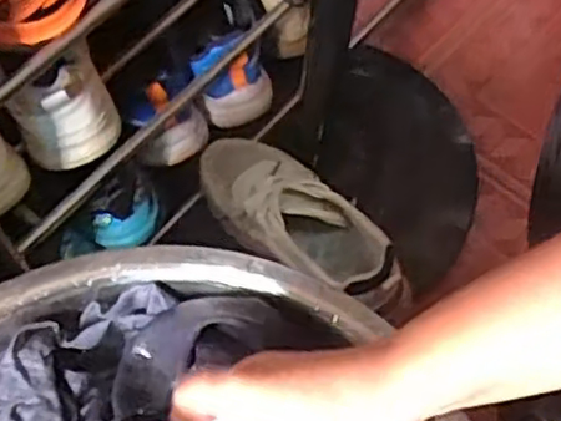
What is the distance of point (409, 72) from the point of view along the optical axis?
1009mm

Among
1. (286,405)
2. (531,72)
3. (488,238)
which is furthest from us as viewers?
(531,72)

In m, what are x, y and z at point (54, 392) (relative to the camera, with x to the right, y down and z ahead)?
(-0.129, 0.104, 0.469)

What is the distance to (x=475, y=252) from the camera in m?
0.864

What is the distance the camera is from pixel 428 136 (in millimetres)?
1034

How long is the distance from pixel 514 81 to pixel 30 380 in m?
0.721

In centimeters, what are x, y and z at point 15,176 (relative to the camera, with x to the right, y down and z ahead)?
(-21.5, -2.8, 67.1)

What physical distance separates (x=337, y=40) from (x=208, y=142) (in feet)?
0.733

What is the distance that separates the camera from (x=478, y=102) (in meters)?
0.979

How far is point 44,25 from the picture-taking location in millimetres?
571

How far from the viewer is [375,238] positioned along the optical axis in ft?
2.488

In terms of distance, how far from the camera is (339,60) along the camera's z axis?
0.987 m

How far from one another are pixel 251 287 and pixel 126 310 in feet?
0.255

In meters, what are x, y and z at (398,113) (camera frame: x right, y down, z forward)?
(0.148, -0.121, 1.022)

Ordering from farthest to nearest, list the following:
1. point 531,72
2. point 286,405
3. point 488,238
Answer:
point 531,72, point 488,238, point 286,405

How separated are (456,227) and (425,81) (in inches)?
7.42

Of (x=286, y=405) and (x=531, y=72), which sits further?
(x=531, y=72)

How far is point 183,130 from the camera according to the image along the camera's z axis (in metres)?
0.834

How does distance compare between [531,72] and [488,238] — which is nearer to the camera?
[488,238]

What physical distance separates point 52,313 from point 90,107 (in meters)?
0.222

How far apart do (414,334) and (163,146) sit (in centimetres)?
52.4

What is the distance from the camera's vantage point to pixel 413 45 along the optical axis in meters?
1.041
